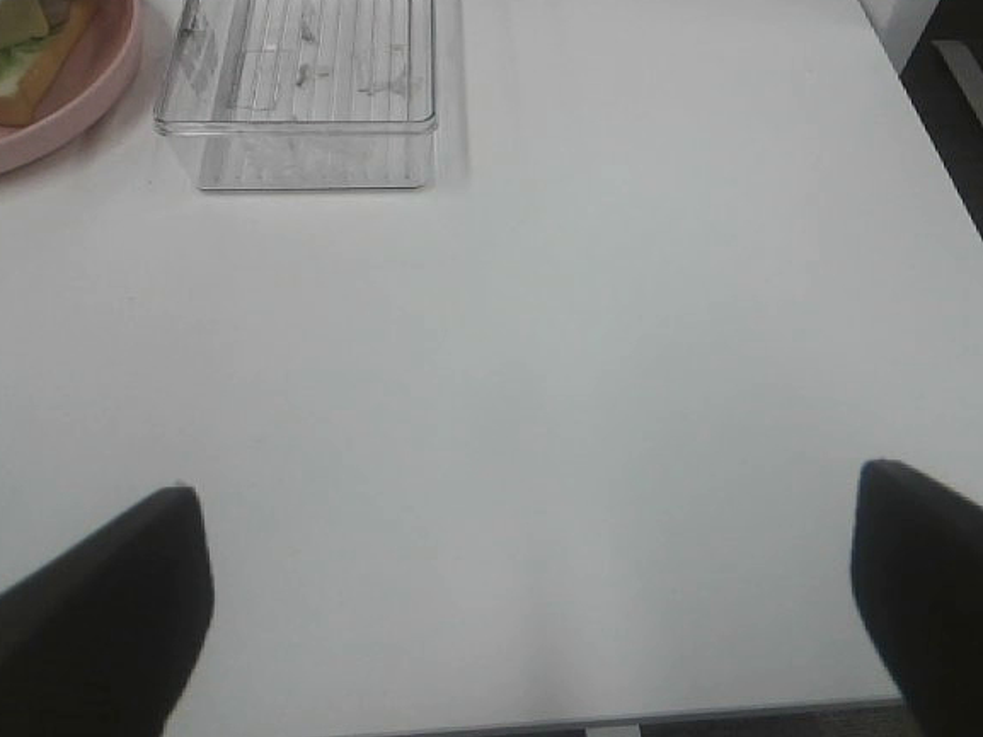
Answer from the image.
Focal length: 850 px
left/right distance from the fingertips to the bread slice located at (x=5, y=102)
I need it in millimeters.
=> left 254 millimetres
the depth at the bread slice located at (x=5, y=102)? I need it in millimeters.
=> 438 millimetres
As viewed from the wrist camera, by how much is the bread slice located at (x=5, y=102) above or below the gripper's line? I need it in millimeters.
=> up 15 millimetres
